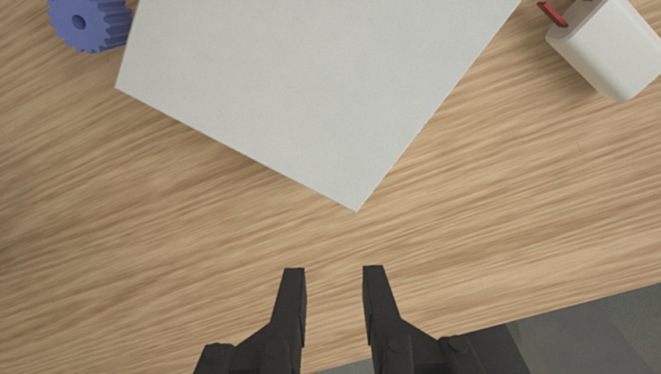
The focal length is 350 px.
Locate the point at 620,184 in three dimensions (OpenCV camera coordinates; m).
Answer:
(0.171, -0.002, 0.204)

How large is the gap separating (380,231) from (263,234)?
0.08 metres

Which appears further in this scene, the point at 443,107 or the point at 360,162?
the point at 443,107

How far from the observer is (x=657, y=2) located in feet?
0.51

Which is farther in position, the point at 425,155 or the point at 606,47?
the point at 425,155

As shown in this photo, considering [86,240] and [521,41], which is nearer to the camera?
[521,41]

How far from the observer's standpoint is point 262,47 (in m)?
0.12

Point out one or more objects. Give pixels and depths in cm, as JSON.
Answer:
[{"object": "plug", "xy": [606, 45], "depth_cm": 14.8}, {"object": "box", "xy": [307, 77], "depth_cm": 12.6}, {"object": "gear", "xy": [99, 25], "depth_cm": 14.3}]

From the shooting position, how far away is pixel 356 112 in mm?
132

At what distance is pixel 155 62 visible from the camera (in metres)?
0.12

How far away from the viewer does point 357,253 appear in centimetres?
23.2

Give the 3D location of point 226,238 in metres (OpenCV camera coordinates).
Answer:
(-0.068, 0.034, 0.226)

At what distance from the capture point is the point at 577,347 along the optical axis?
102.2 centimetres

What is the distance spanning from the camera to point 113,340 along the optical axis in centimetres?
28.0

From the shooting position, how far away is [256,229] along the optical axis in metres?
0.22

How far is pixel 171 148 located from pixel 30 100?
73mm

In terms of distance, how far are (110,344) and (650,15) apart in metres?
0.41

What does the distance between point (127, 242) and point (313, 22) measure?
194mm
